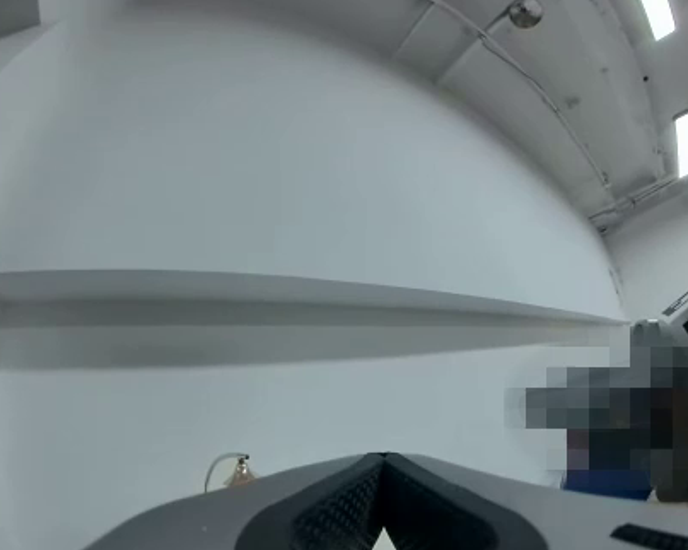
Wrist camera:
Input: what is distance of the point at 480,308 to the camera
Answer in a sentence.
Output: From the viewpoint of this photo, the point at 480,308 is 32.9 inches away.
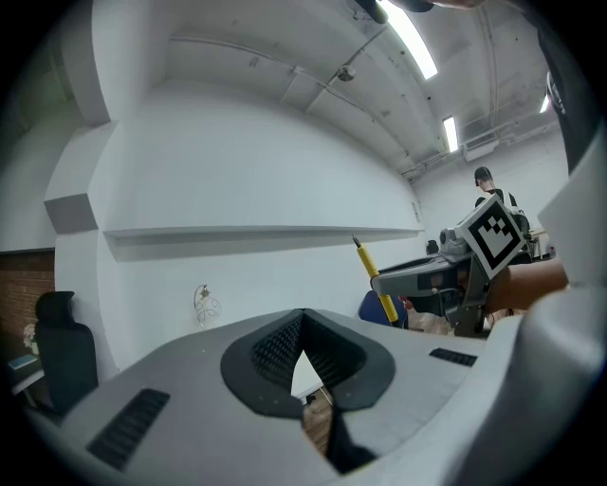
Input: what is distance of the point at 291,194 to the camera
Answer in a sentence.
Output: From the viewpoint of this photo, the point at 291,194 is 40.1 inches away.
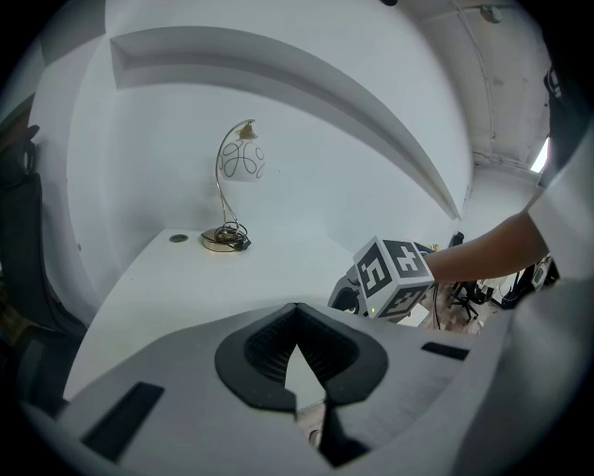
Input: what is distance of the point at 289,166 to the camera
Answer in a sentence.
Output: From the viewpoint of this photo, the point at 289,166 is 22.3 inches away.
